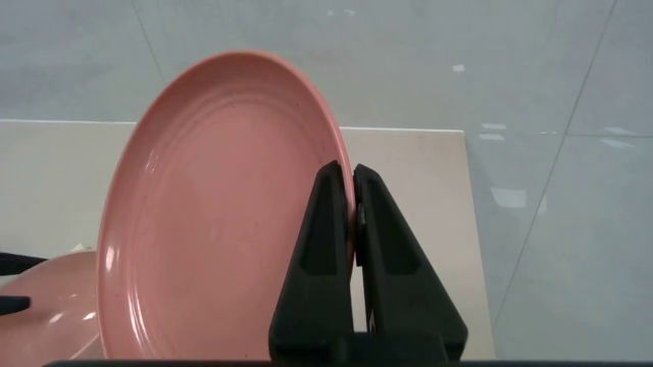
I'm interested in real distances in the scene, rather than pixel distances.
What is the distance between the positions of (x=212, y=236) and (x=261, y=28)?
20.22 inches

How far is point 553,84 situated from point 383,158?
11.67 inches

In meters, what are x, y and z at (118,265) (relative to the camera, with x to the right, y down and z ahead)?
(-0.115, 0.045, 0.186)

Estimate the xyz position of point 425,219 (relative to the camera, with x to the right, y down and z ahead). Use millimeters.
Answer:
(130, 43, 416)

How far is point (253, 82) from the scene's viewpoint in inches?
6.25

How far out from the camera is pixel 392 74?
1.887 feet

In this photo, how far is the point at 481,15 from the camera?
19.22 inches

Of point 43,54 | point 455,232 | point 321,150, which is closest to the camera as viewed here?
point 321,150

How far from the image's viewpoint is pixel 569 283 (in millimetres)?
749

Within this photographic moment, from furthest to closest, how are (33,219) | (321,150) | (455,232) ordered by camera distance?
(33,219)
(455,232)
(321,150)

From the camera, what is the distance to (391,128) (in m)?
0.62

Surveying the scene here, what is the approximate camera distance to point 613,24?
456 mm

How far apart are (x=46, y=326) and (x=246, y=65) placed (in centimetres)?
35.7

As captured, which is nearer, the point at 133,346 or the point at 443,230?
the point at 133,346

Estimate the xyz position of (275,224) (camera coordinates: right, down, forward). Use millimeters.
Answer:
(-21, 18, 150)

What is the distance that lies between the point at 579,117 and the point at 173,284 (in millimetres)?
644

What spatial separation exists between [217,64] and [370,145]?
43.2 cm

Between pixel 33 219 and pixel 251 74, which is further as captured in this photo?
pixel 33 219

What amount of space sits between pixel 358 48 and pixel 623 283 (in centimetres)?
76.3

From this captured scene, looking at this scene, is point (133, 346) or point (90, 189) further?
point (90, 189)

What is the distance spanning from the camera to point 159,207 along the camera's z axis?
0.19 meters

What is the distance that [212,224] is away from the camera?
169 mm

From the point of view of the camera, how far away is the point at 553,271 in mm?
740
